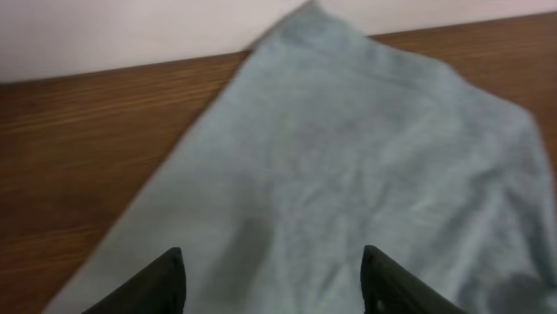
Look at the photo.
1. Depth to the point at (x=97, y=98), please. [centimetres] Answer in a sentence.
The depth is 15.7 cm.
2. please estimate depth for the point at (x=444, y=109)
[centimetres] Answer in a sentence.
The point at (x=444, y=109) sits about 17.0 cm away.
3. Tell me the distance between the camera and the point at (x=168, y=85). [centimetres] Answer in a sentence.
It's about 16.3 cm away.
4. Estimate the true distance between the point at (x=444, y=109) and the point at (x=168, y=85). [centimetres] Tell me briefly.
About 15.7 cm.
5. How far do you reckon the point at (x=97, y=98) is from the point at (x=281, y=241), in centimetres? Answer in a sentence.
The distance is about 12.2 cm.
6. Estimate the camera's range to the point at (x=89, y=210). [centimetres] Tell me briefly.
Around 13.5 cm.
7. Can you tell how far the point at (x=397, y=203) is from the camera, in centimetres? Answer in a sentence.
I'd say 14.7 cm.
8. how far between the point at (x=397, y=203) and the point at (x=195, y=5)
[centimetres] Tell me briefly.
approx 14.3 cm
